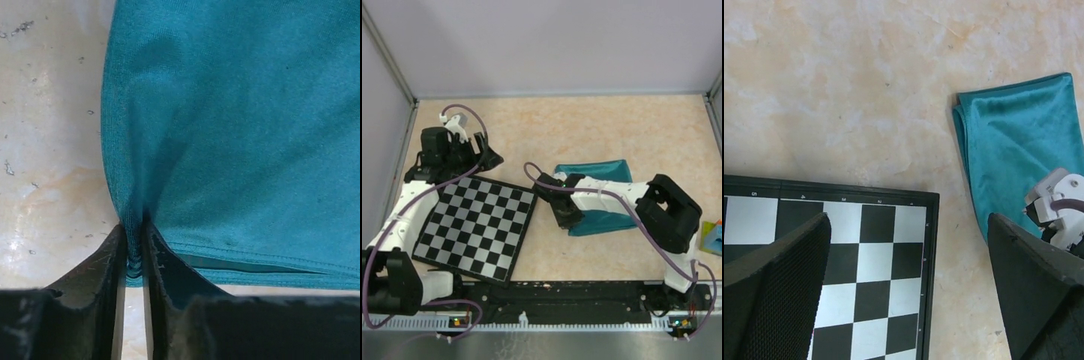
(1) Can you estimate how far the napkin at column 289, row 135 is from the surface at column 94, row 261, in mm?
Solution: around 92 millimetres
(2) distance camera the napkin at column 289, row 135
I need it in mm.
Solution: around 137 millimetres
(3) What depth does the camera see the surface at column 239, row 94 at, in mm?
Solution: around 122 millimetres
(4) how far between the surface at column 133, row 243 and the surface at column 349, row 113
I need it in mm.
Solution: around 100 millimetres
